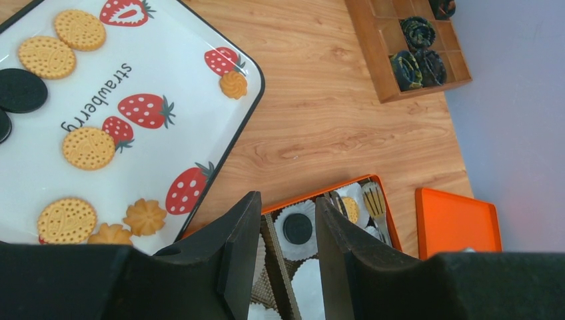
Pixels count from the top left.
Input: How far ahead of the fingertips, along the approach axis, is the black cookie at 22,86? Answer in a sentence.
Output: Looking down the gripper's axis, the fingertips are behind the black cookie at 22,86 by 0.160 meters.
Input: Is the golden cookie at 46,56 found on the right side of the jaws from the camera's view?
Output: No.
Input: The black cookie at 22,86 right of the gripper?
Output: No.
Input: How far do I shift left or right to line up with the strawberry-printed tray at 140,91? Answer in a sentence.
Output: The left-right offset of the strawberry-printed tray with respect to the end effector is 0.189 meters to the left.
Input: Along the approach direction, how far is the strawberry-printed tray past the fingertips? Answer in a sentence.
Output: For the fingertips to be even with the strawberry-printed tray, the arm must advance 0.214 meters.
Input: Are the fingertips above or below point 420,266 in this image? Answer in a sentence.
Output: In the image, the fingertips are above point 420,266.
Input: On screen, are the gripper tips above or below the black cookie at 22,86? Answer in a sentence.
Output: In the picture, the gripper tips are below the black cookie at 22,86.
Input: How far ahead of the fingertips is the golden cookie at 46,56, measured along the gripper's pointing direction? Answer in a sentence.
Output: The approach-axis offset between the TCP and the golden cookie at 46,56 is 0.199 meters.
